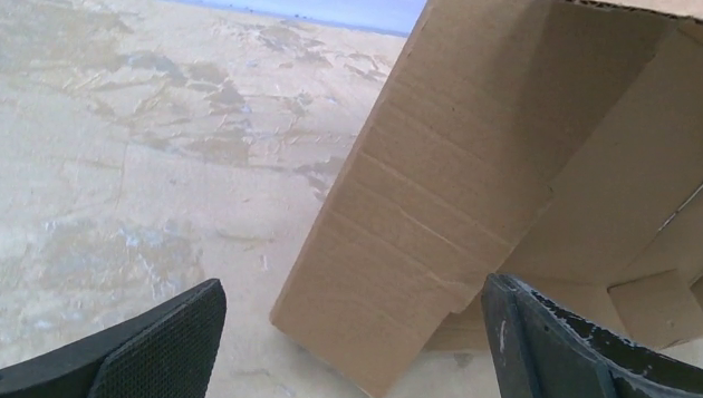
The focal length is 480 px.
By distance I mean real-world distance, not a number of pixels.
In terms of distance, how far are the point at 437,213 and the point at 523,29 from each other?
65mm

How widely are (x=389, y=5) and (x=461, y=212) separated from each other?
0.418 metres

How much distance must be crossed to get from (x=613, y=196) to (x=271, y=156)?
0.228 m

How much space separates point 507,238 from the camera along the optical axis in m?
0.161

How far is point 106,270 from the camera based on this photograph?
0.247m

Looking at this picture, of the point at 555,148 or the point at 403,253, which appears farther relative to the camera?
the point at 403,253

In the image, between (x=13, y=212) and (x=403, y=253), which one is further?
(x=13, y=212)

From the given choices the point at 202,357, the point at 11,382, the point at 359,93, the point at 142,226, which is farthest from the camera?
the point at 359,93

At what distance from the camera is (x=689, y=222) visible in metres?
0.330

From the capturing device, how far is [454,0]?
14.3 cm

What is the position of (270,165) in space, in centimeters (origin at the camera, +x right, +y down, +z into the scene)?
(-5.4, -2.3, 33.0)

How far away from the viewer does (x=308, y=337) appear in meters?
0.207

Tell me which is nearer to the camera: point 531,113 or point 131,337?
point 131,337

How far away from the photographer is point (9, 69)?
0.303 m

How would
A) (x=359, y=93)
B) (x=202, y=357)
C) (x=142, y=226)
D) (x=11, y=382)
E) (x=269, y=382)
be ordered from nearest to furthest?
(x=11, y=382) → (x=202, y=357) → (x=269, y=382) → (x=142, y=226) → (x=359, y=93)

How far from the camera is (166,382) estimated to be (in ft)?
0.350

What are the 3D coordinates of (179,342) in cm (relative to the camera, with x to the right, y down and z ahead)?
(-4.0, 3.3, 11.3)

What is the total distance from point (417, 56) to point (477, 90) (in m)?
0.022

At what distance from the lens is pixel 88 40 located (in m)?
0.342

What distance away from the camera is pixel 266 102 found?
369 mm

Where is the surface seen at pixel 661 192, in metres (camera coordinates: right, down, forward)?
(0.206, -0.005, 0.303)

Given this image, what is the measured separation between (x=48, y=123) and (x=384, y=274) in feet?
0.746

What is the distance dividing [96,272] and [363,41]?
13.08 inches
